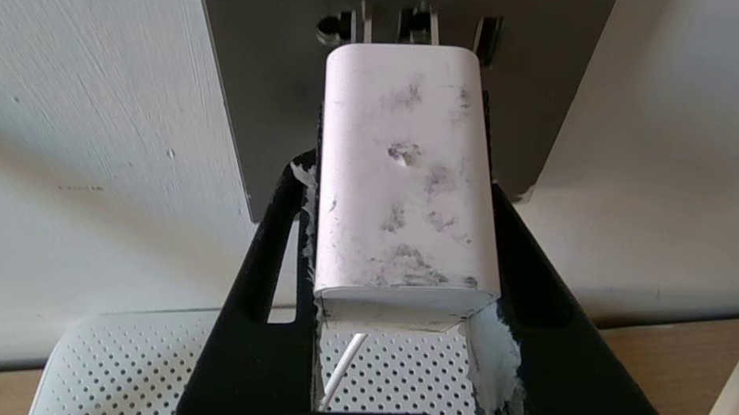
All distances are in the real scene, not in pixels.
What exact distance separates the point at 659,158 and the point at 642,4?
0.197 feet

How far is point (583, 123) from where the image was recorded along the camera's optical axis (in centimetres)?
14.9

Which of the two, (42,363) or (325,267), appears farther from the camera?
(42,363)

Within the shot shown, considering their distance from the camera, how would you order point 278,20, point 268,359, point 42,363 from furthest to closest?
point 42,363, point 278,20, point 268,359

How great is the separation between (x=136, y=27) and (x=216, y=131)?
34 millimetres

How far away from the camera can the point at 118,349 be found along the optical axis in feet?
0.648

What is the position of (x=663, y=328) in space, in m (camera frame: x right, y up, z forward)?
(0.136, -0.056, 0.247)

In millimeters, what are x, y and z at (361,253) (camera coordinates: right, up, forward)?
(-1, -8, 86)

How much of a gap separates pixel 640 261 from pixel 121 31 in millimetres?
200

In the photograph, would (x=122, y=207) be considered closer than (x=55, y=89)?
No

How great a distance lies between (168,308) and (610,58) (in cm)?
18.1

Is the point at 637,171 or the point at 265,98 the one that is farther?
the point at 637,171

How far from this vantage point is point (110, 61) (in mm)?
118

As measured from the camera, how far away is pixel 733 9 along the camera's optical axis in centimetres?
12.4

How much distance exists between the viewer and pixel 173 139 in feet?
0.454

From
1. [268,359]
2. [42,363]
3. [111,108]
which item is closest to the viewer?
[268,359]

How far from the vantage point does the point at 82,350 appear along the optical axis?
0.646 feet

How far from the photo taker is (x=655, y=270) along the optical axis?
0.218 metres

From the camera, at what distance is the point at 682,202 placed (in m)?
0.183

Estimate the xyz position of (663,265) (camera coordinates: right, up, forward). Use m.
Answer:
(0.118, -0.023, 0.215)

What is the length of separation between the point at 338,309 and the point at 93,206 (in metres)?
0.105

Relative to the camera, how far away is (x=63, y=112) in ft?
0.420

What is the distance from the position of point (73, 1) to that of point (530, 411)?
0.117m
